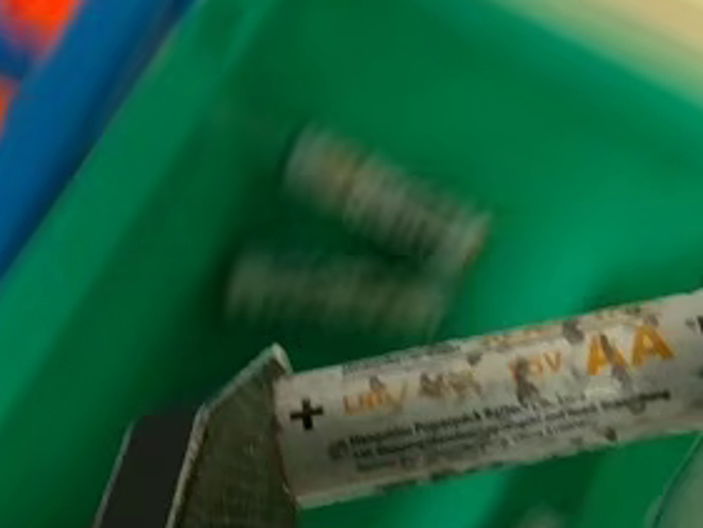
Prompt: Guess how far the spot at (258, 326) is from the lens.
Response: 224 millimeters

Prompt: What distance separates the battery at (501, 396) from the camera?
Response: 101 millimeters

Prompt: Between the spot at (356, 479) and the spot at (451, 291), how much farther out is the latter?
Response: 128 millimeters

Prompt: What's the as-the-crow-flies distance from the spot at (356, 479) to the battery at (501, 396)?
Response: 18 millimeters

